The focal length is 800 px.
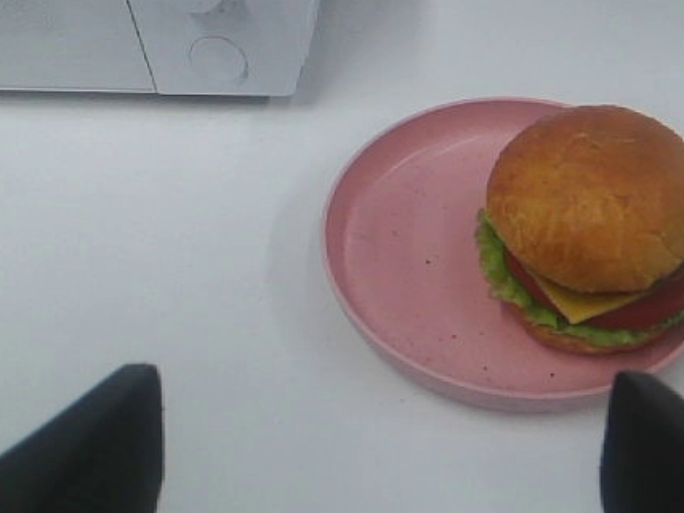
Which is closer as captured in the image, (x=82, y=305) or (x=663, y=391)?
(x=663, y=391)

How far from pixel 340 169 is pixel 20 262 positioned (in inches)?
7.49

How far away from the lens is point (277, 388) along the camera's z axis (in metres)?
0.399

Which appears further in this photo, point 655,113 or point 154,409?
point 655,113

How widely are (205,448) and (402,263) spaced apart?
0.454ft

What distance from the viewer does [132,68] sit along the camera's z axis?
1.650ft

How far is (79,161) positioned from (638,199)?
1.143ft

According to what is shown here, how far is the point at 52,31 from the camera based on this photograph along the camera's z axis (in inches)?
19.11

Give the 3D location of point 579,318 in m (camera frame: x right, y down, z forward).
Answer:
(0.104, 0.027, 0.349)

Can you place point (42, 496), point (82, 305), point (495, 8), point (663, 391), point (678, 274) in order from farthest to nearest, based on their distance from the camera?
point (495, 8), point (82, 305), point (678, 274), point (663, 391), point (42, 496)

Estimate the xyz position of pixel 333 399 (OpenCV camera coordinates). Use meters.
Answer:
(-0.004, 0.069, 0.393)

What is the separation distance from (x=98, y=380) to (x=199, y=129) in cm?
18.6

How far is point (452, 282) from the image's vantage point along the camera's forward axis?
0.425 m

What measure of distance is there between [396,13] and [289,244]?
0.756 feet

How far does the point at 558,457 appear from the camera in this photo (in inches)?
14.28

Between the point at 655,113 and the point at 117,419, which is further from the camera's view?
the point at 655,113

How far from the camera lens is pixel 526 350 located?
15.51 inches

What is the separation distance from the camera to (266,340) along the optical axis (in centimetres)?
41.7

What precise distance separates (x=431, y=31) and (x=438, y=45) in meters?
0.018

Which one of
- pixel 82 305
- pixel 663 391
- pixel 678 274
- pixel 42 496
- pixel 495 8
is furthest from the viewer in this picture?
pixel 495 8

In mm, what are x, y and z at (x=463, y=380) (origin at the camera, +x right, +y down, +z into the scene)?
(59, 60, 387)

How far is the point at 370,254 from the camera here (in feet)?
1.449

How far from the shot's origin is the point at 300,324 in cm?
42.2
